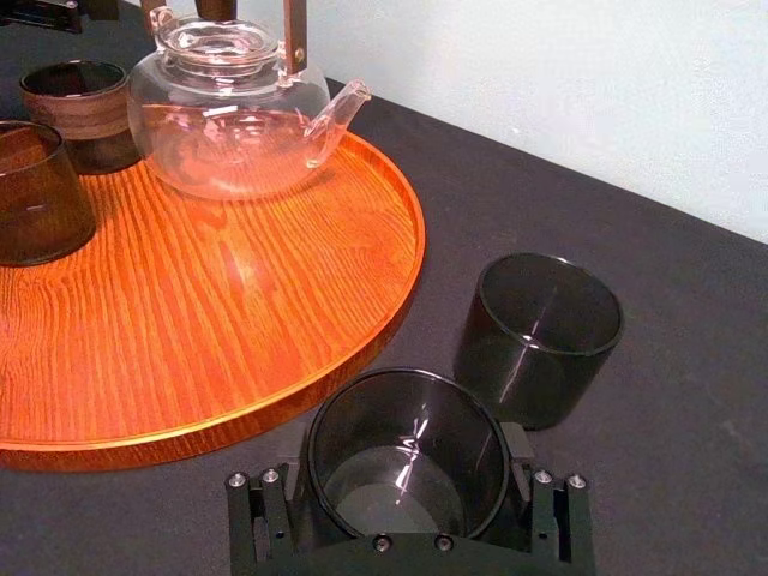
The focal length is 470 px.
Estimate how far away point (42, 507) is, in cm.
18.5
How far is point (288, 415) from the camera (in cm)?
21.8
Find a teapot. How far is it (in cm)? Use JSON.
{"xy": [233, 119], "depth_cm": 29.9}
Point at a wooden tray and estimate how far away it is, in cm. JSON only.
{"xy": [207, 318], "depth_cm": 25.9}
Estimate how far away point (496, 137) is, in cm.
46.2
